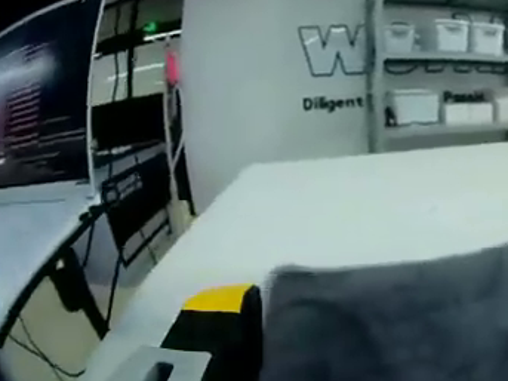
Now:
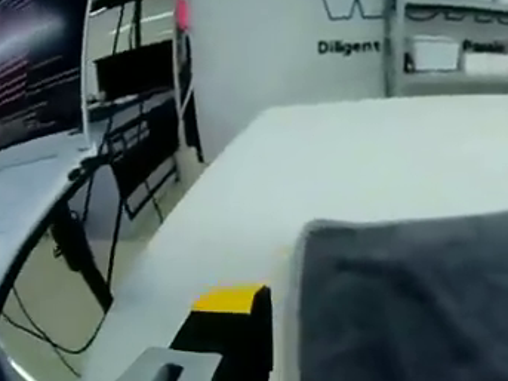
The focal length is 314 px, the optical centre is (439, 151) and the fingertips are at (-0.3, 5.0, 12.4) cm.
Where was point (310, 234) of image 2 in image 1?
[277, 277]
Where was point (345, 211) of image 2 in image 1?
[313, 257]
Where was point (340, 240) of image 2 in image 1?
[302, 282]
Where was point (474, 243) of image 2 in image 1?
[416, 285]
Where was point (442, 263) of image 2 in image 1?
[384, 301]
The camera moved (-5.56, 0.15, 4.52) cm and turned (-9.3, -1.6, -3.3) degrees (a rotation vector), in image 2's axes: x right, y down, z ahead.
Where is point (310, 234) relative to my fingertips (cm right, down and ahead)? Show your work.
In image 1: (277, 277)
Lens distortion: too large to triangulate
Depth ≈ 27.8 cm
Right of the camera ≈ -12.5 cm
Down from the camera ≈ 8.1 cm
Offset = (right, down, depth) − fingertips = (-12.5, 8.1, 27.8) − (-0.3, 5.0, 12.4) = (-12.2, 3.1, 15.4) cm
Between the fingers? no
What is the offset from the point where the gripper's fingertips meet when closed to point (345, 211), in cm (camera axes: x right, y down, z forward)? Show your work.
In image 1: (313, 257)
Lens distortion: too large to triangulate
Depth ≈ 34.8 cm
Right of the camera ≈ -10.8 cm
Down from the camera ≈ 6.9 cm
Offset = (right, down, depth) − fingertips = (-10.8, 6.9, 34.8) − (-0.3, 5.0, 12.4) = (-10.5, 1.9, 22.4) cm
Between the fingers? no
